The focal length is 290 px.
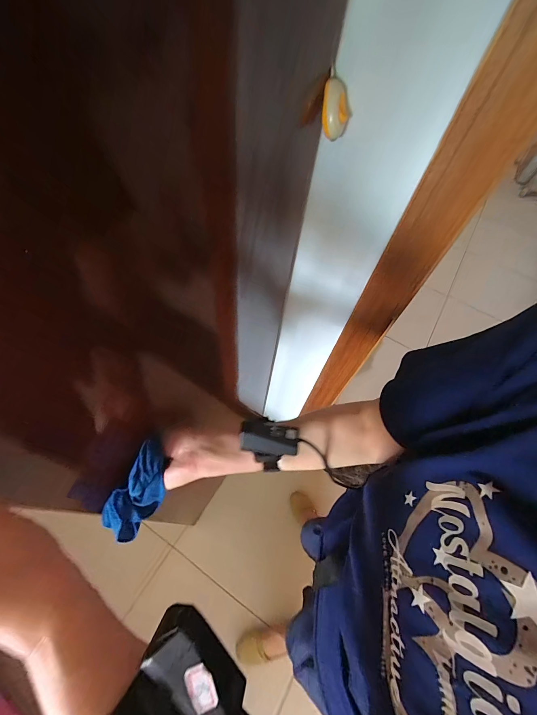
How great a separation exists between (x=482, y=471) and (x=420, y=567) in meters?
0.082

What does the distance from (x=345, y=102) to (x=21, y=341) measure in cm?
107.1

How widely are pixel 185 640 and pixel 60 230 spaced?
938 mm

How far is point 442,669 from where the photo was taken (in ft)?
0.553

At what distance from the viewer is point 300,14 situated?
243 mm

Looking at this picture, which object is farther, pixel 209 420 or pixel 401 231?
pixel 209 420

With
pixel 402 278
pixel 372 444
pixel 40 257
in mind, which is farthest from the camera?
pixel 40 257

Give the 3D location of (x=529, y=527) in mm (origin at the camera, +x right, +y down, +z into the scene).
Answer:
(145, 95, 161)

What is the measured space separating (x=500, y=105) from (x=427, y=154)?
22.6cm

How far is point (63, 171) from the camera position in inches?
26.48

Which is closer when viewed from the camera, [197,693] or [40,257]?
[197,693]

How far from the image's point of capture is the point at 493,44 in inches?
10.24

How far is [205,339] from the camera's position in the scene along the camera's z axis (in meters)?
1.230

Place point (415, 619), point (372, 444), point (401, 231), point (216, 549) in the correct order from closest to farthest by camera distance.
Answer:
point (415, 619)
point (372, 444)
point (401, 231)
point (216, 549)

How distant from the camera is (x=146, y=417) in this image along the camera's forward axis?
1279mm

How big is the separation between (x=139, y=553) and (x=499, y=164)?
1444 millimetres

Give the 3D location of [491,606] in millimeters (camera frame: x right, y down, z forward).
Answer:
(124, 139, 161)

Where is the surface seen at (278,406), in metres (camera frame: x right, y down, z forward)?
(0.033, 0.156, 0.925)

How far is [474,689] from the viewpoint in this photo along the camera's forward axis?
6.04 inches

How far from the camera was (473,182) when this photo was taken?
33.4cm

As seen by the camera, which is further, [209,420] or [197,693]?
[209,420]

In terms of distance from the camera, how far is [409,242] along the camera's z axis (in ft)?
1.379

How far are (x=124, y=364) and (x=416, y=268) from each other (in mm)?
1072
